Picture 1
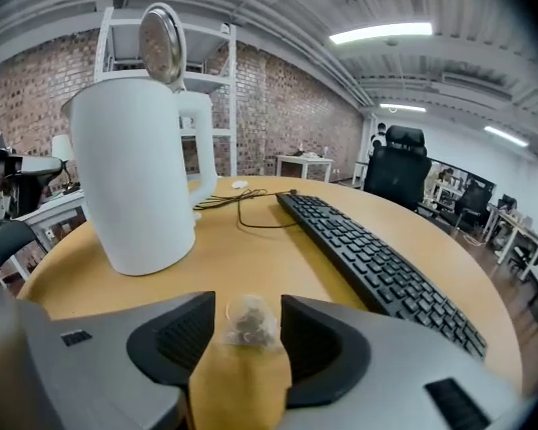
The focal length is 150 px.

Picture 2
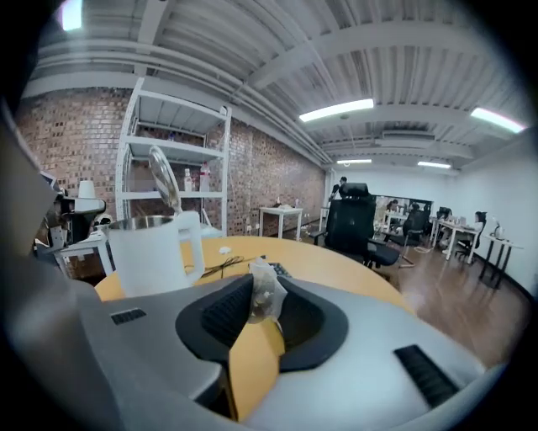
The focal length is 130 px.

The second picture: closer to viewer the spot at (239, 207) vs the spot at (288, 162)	The spot at (239, 207).
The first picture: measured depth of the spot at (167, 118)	5.0in.
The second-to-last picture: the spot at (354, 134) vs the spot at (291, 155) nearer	The spot at (291, 155).
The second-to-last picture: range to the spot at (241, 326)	4.2in.
